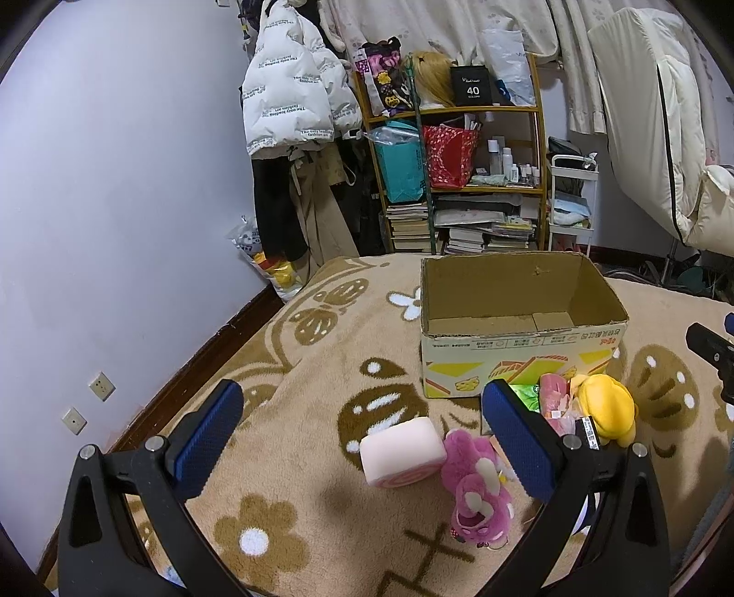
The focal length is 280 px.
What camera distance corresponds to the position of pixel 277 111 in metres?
0.713

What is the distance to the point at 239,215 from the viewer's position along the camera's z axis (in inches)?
45.53

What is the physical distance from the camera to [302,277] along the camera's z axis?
4.116 ft

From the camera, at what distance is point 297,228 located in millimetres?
1131

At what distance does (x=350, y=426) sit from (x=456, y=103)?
42.99 inches

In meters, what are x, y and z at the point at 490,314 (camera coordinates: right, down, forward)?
(0.192, 0.022, 0.397)

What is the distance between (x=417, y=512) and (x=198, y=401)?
1.218 feet

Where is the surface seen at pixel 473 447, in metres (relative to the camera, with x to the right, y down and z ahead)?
(0.101, 0.134, 0.218)

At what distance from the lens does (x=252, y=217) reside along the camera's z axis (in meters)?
1.195

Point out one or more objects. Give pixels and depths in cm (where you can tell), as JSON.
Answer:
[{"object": "cluttered wooden shelf", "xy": [459, 175], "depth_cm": 96.9}, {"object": "wall", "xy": [115, 207]}, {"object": "open empty cardboard box", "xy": [519, 363], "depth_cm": 25.8}, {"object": "pink roll-cake cushion", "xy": [402, 453], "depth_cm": 23.1}, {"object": "yellow plush", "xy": [606, 407]}, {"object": "pink plush bear", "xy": [477, 496], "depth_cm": 16.8}]

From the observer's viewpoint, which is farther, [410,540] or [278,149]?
[278,149]

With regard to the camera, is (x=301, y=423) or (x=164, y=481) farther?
(x=301, y=423)

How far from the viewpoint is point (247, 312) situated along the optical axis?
1.295 meters

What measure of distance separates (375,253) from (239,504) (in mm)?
1201

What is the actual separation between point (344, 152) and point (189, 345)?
1.084m

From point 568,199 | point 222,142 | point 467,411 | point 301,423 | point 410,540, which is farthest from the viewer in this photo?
point 222,142

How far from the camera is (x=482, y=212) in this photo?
1063mm

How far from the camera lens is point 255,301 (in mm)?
1335
